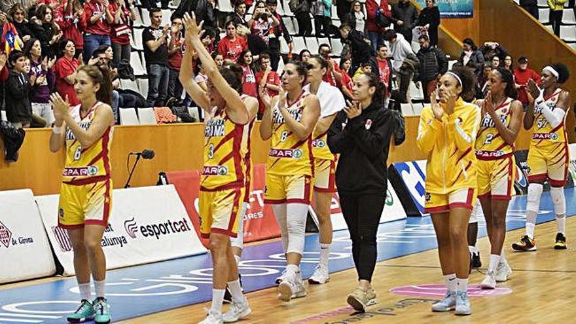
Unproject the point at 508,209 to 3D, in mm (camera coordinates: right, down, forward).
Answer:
(3682, 786, 16250)

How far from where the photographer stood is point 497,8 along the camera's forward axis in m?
27.4

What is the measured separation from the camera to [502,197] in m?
9.48

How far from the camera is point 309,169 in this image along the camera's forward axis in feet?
29.5

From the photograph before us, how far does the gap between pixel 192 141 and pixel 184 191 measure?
1.60m

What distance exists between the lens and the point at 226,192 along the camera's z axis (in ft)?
24.7

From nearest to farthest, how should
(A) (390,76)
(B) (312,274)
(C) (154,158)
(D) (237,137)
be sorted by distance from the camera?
(D) (237,137), (B) (312,274), (C) (154,158), (A) (390,76)

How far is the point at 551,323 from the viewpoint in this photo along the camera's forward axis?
7523 mm

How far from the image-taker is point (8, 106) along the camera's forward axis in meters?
11.9

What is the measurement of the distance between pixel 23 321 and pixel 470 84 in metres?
4.22

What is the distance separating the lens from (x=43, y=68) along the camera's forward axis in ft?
42.2

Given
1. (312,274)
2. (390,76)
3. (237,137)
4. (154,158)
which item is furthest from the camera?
(390,76)

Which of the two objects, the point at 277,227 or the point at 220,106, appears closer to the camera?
the point at 220,106

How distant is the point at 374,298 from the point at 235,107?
216 cm

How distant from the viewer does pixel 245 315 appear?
7926mm

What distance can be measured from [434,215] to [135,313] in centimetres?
267

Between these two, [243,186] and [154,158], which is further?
[154,158]

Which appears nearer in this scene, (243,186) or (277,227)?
(243,186)

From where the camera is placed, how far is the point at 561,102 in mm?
11680

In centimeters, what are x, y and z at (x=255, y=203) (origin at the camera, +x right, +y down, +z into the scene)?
(-45, 58, 1358)

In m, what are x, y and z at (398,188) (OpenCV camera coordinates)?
(1.84, 0.45, 16.27)

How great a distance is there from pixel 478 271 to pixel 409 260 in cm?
117

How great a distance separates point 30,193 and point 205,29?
19.7 ft
